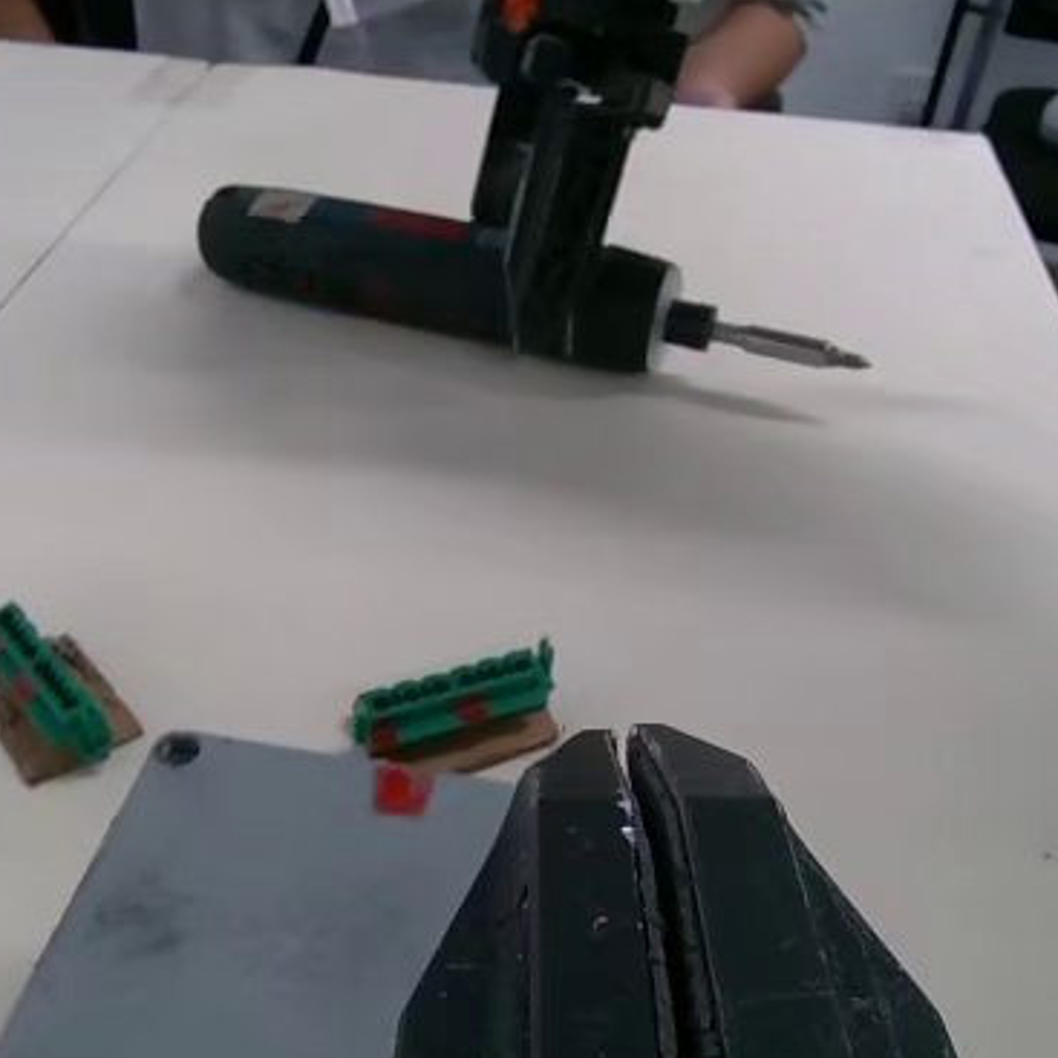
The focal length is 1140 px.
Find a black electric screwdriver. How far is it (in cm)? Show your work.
Pixel: (327, 252)
Edges: (201, 226), (860, 358)
Span in the image = sqrt((860 - 201)**2 + (358 - 226)**2) = 672 px
Actual span ~ 22.4 cm
Distance = focal length * actual span / span in the image = 1140 * 22.4 / 672 = 38.0 cm
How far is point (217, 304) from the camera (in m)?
0.393
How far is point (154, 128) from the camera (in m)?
0.501
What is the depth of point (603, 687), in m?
0.272
